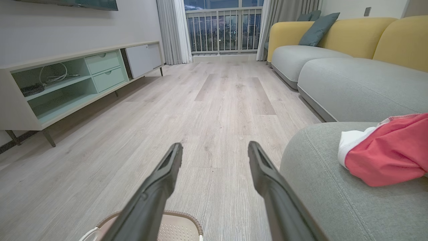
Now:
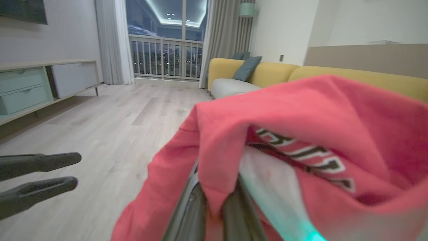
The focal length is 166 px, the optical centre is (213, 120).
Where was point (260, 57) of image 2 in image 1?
[337, 14]
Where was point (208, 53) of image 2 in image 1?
[267, 19]
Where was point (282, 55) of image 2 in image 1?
[368, 8]
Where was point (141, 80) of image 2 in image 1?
[198, 58]
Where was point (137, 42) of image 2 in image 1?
[194, 18]
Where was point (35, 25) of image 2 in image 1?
[108, 13]
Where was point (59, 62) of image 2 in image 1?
[130, 45]
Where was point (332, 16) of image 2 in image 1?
out of view
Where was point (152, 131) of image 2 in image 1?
[214, 106]
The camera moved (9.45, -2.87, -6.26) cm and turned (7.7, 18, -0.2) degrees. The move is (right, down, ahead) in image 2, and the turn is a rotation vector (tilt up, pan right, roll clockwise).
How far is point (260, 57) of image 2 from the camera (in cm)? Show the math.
Match in image 1: (337, 14)
Lens distortion: small
Without the rotation = (337, 14) rotated by (-7.7, -18, 0.2) degrees = (265, 56)
Parallax in x = 265 - 260 = 5 px, too small to triangulate
Estimated depth ≈ 267.9 cm
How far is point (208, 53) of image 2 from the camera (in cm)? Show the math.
Match in image 1: (267, 19)
Lens distortion: small
Without the rotation = (267, 19) rotated by (-7.7, -18, 0.2) degrees = (212, 51)
Parallax in x = 212 - 208 = 4 px, too small to triangulate
Estimated depth ≈ 382.4 cm
